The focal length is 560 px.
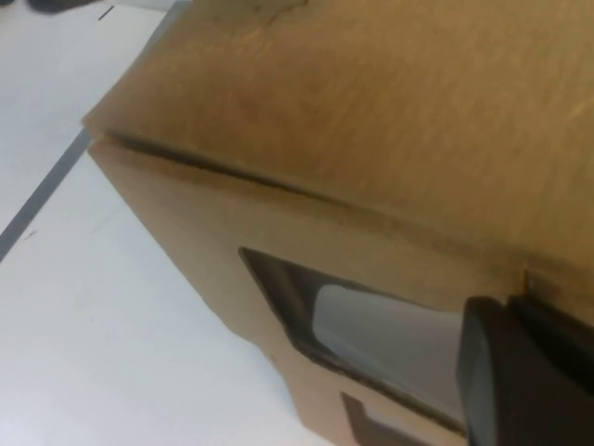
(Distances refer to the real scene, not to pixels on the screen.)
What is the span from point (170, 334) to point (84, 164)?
286mm

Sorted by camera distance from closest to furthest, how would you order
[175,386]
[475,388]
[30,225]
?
1. [475,388]
2. [175,386]
3. [30,225]

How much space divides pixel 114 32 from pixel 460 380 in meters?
0.851

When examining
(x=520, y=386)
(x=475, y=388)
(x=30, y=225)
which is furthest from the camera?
(x=30, y=225)

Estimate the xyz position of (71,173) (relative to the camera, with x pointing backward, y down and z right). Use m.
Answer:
(-0.670, -0.067, -0.258)

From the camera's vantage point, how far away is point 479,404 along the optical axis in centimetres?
10.2

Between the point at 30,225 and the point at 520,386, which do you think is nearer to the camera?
the point at 520,386

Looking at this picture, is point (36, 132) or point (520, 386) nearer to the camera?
point (520, 386)

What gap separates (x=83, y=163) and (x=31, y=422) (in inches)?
12.46

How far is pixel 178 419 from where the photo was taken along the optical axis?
1.433 feet

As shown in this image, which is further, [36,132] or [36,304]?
[36,132]

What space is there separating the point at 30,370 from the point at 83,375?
0.058 meters

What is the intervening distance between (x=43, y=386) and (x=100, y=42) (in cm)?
54.4

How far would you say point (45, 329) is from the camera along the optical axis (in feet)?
1.740

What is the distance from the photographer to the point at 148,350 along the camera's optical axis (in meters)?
0.484

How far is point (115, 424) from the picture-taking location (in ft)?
1.474

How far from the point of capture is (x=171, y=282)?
52.4cm

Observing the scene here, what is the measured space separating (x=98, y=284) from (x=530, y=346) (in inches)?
20.18

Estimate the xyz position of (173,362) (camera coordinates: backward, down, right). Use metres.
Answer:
(-0.470, 0.112, -0.097)

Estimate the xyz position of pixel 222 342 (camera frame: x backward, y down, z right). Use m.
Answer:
(-0.467, 0.094, -0.056)

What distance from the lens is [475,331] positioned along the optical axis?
0.349 feet

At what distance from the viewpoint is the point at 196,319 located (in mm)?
490

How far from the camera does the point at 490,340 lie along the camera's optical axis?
0.093 metres
